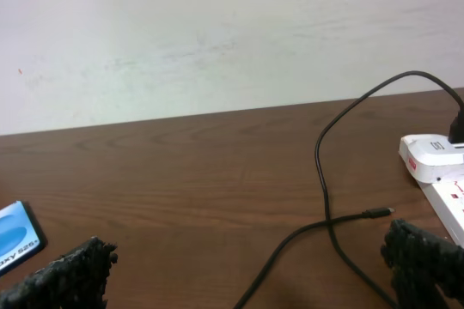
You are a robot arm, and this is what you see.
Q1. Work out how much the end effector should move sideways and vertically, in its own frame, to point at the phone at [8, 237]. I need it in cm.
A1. Left: 31.4 cm, then down: 19.2 cm.

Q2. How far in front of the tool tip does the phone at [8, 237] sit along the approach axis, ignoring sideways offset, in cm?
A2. 22.3 cm.

